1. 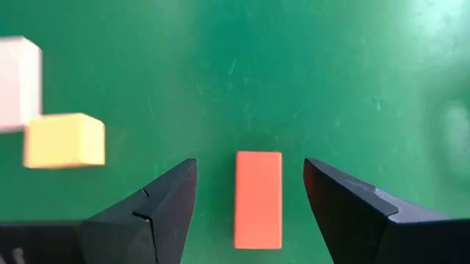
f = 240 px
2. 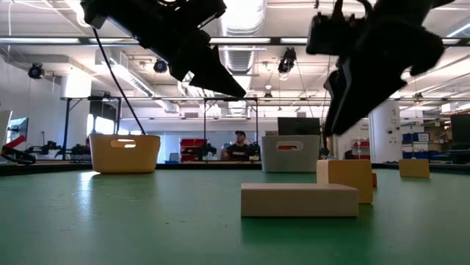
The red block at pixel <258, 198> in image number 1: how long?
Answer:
5.9 cm.
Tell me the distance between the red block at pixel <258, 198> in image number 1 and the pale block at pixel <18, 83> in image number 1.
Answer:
17.4 cm.
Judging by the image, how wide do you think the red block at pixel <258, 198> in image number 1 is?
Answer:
3.0 cm.
